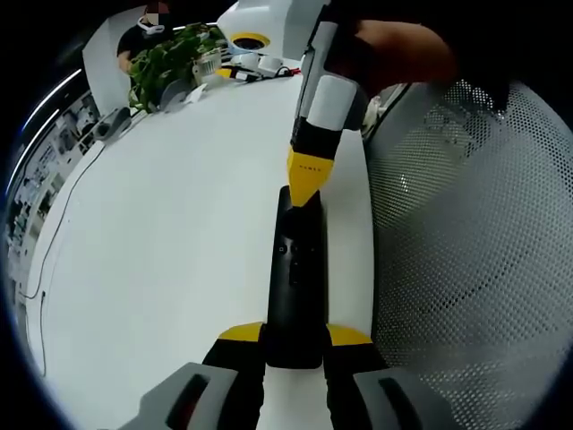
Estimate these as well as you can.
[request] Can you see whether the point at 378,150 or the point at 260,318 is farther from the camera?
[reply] The point at 378,150.
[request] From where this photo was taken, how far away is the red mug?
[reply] Red mug not found.
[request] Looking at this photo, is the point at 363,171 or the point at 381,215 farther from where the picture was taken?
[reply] The point at 363,171.
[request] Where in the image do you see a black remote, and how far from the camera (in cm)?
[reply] 295,278, 12.8 cm
